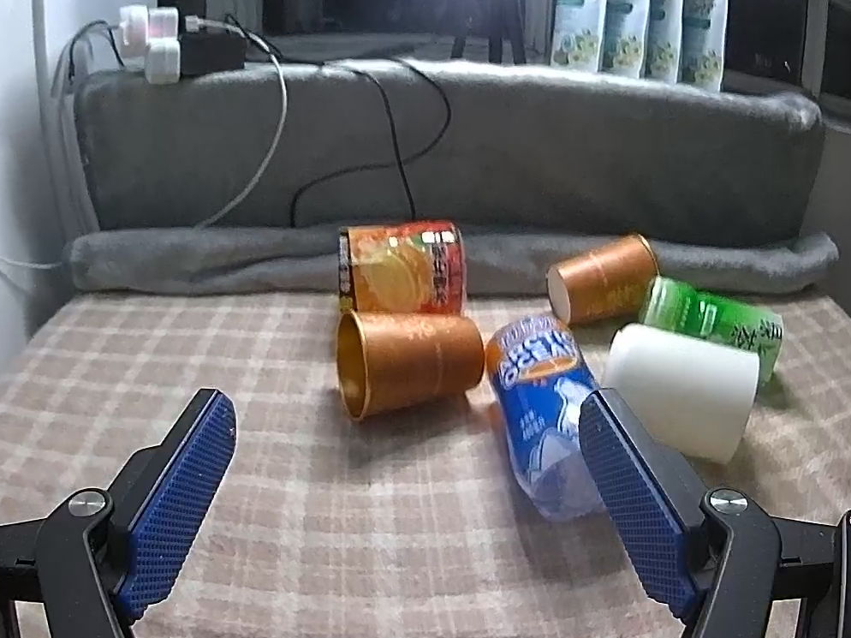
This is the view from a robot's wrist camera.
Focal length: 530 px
<question>Within the frame, could more equal-width items be lined up side by side to the right of the green cup located at (718, 324) than to its left?
1. no 2. yes</question>
<answer>1</answer>
<question>If arms enter from the left and right edges of the photo and the nearer arm always does the grasp, should the right arm take the green cup located at (718, 324)?
1. yes 2. no</question>
<answer>1</answer>
<question>Counting pixel columns from the left edge, does the white cup located at (684, 392) come before the middle column?
1. yes 2. no</question>
<answer>2</answer>
